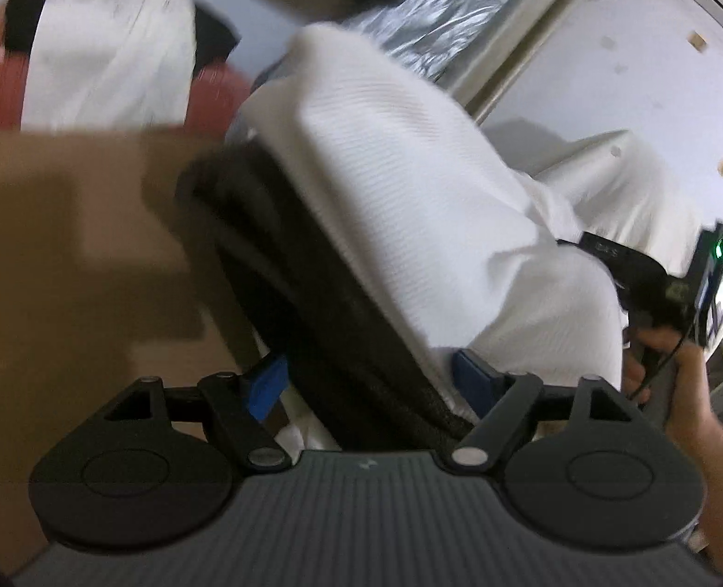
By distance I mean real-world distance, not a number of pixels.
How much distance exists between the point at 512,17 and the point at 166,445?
1.15m

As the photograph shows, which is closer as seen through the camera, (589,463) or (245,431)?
(589,463)

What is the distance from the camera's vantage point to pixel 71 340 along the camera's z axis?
0.432 feet

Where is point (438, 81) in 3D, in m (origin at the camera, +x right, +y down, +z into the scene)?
(0.215, -0.600, 0.821)

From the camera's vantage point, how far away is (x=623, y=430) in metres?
0.06

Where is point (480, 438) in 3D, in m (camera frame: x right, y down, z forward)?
(0.026, 0.032, 0.069)

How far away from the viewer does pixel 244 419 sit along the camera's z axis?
79 mm

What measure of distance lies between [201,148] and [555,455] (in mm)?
394

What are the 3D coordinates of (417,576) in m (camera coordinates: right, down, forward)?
(0.008, 0.040, 0.036)

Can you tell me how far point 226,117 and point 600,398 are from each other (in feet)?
1.75

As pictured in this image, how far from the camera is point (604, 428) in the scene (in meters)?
0.06

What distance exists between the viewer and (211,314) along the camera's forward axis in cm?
21.2

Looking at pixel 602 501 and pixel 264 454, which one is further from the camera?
pixel 264 454

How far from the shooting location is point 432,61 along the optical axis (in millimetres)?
773

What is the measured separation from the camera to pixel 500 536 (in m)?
0.04

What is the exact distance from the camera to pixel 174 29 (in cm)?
22.5

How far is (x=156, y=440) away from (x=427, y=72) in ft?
3.27

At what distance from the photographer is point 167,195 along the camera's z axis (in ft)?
0.82

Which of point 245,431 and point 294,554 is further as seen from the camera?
point 245,431

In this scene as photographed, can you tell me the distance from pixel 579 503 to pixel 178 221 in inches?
11.25
